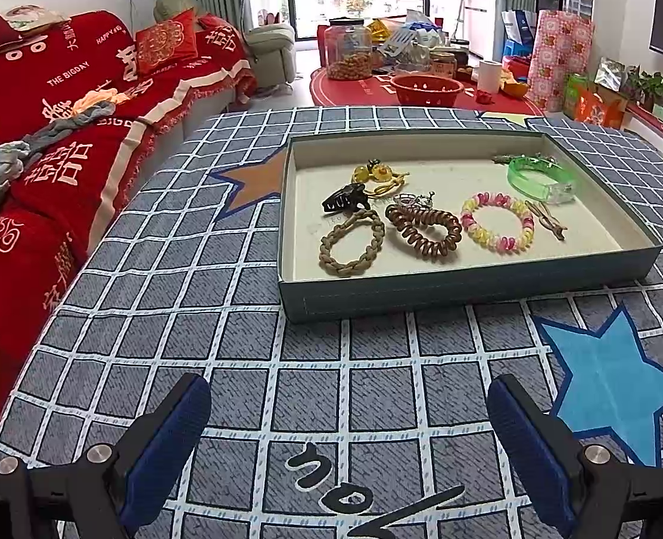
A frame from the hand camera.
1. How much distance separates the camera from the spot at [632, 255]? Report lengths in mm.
Around 198 mm
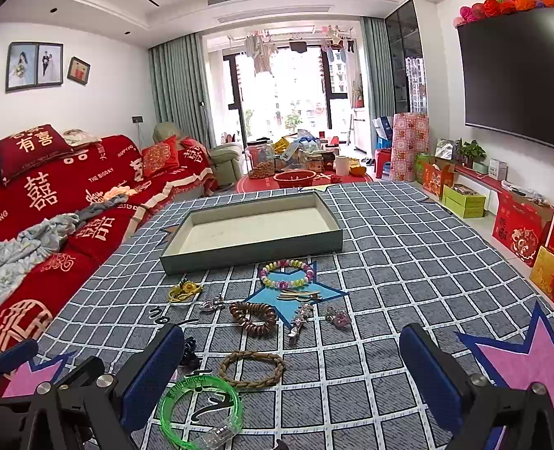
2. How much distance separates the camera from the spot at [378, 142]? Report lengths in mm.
Around 3167 mm
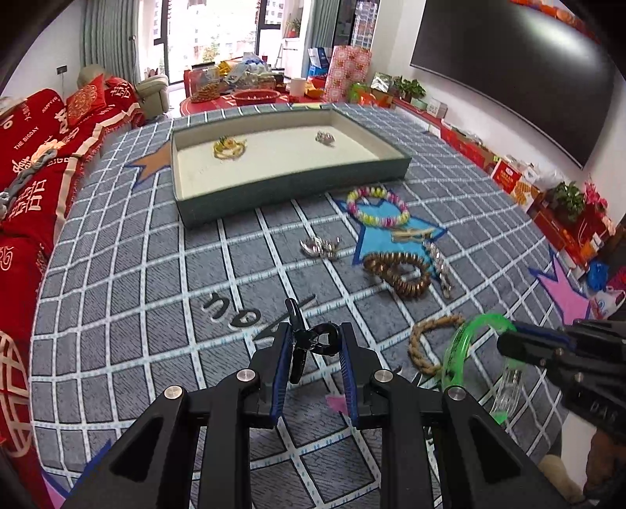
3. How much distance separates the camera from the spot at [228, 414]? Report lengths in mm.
Around 59 mm
